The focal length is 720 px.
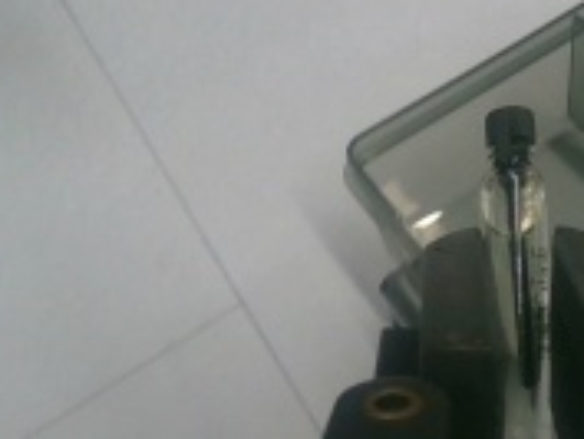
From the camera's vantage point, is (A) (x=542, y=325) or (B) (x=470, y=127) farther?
(B) (x=470, y=127)

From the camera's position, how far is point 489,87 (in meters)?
0.16

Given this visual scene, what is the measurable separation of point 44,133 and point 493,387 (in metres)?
0.20

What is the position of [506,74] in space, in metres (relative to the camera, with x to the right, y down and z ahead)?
(0.050, -0.034, 0.164)

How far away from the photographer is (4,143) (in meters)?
0.24

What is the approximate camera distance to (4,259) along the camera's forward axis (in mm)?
221

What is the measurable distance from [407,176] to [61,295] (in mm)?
101

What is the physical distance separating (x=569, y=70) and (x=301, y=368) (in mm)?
100

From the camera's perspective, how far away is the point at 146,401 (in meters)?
0.18

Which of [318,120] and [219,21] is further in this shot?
[219,21]

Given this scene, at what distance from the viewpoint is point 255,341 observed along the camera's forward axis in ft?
0.60

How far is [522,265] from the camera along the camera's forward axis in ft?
0.29

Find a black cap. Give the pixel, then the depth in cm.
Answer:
(513, 130), 9.2 cm

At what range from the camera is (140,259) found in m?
0.21

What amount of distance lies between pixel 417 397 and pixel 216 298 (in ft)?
0.42

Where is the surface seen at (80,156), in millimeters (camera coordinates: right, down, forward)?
(-61, -18, 234)

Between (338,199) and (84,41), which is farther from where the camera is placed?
(84,41)

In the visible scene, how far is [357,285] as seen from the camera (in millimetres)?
184
